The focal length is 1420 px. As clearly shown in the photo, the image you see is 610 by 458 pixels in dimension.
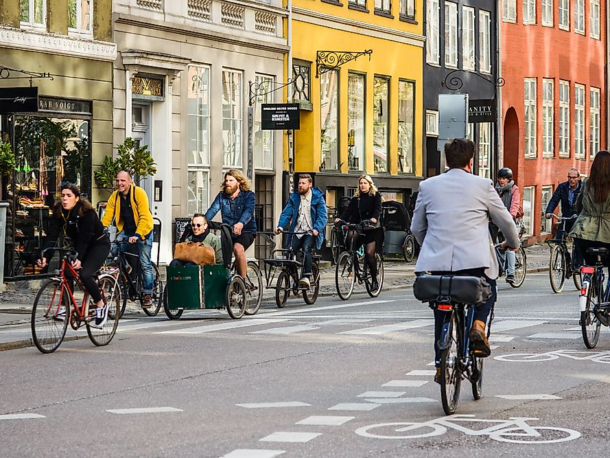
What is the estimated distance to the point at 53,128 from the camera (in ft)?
79.5

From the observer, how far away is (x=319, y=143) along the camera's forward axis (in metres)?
32.9

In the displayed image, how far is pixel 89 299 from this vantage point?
46.6ft

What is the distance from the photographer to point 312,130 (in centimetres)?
3262

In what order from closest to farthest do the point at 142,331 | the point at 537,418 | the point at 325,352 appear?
the point at 537,418
the point at 325,352
the point at 142,331

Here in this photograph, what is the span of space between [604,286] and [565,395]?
14.0 ft

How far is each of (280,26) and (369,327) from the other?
16.5 meters

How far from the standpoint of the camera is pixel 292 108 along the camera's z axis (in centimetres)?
2744

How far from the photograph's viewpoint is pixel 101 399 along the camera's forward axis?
10149mm

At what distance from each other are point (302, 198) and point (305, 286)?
1246 mm

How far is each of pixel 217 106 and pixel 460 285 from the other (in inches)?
809

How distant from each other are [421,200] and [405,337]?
5.31 metres

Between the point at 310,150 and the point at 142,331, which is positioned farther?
the point at 310,150

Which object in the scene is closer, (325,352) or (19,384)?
(19,384)

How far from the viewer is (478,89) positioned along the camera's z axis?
42.9 metres

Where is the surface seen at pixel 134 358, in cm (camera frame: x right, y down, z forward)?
(-156, 119, 1296)

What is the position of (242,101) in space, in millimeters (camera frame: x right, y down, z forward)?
(-1332, -2708, 30250)

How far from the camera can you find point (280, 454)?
7.75 meters

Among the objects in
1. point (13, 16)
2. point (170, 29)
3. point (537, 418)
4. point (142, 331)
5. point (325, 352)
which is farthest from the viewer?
point (170, 29)

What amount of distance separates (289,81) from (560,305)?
1378 cm

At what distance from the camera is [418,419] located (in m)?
9.08

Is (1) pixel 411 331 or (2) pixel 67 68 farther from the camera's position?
(2) pixel 67 68

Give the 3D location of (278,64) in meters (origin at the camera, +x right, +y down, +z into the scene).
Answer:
(-0.59, -3.63, 31.30)
